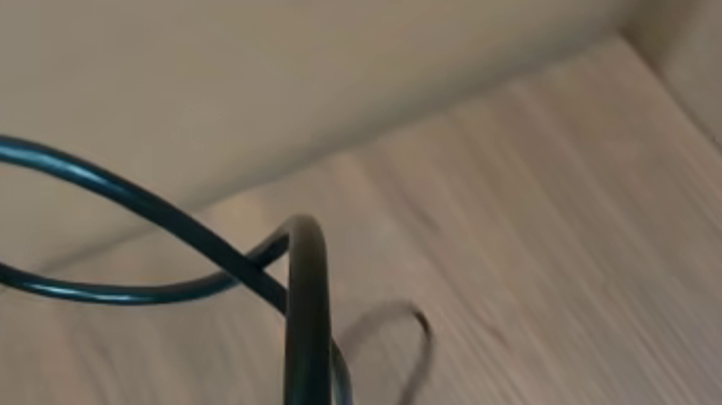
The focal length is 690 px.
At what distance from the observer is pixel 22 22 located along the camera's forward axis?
0.367 metres

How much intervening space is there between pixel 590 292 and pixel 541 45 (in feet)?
0.781

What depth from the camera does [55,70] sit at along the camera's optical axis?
405mm

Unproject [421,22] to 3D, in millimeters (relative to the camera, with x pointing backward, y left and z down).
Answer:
(-542, -45, -137)

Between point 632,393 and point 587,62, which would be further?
point 587,62

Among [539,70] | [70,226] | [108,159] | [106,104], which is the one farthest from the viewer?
[539,70]

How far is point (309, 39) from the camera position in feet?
1.622

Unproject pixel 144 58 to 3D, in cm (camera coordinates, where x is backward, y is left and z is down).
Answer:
(-43.3, 13.8, -9.1)

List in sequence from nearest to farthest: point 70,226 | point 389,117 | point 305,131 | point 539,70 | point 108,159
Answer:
point 108,159 → point 70,226 → point 305,131 → point 389,117 → point 539,70

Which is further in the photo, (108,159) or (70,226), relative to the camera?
(70,226)

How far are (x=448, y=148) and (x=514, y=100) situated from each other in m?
0.083

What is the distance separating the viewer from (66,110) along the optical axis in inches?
17.13

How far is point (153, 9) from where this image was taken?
40.6 centimetres

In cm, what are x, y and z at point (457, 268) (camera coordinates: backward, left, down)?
(-56.7, -7.7, 5.5)

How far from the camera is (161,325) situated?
1.751ft

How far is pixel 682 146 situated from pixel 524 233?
0.173 m

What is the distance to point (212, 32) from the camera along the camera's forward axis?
446 millimetres

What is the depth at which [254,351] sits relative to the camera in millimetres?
526

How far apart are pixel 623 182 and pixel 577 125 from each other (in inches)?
2.65

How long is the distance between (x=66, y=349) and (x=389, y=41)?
350 mm

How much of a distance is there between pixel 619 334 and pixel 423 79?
0.265 meters

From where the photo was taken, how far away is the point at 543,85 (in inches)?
26.06
